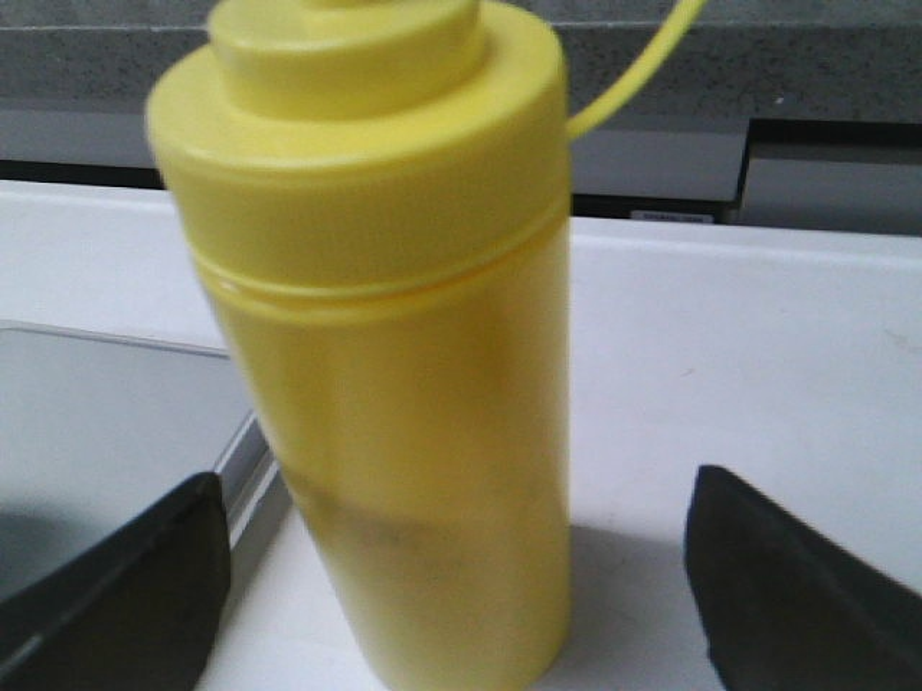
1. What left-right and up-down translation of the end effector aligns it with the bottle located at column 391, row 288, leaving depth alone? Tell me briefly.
Adjust 1.2 cm left and 4.3 cm up.
